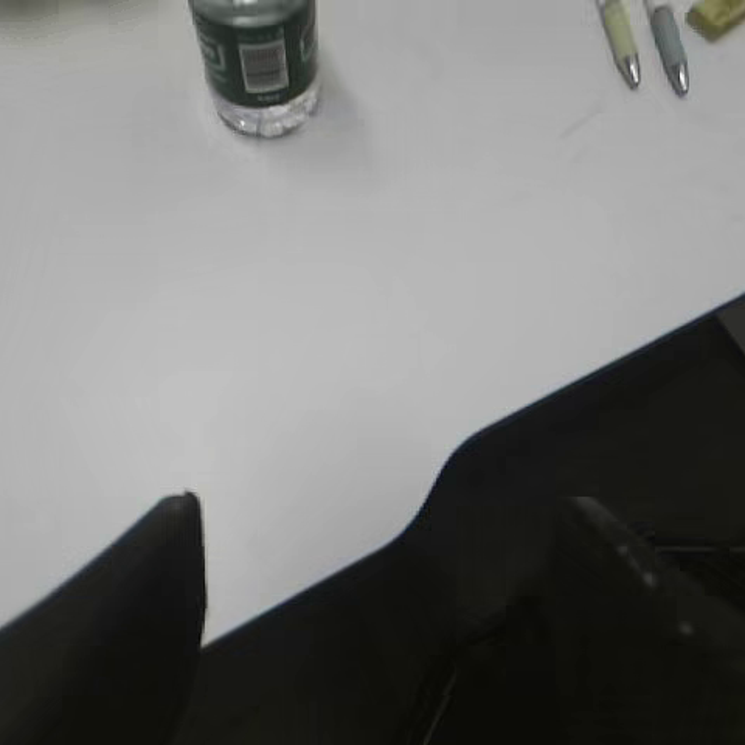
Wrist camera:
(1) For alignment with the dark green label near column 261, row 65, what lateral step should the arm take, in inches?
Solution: 1.9 in to the left
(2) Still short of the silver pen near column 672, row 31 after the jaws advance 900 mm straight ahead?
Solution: No
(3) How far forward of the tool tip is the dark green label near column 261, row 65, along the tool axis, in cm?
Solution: About 27.3 cm
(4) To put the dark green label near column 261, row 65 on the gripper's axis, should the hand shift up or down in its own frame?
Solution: Up
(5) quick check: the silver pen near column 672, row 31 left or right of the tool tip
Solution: Right
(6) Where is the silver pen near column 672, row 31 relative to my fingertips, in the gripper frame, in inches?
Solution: 6.6 in to the right; 3.3 in up; 14.0 in forward
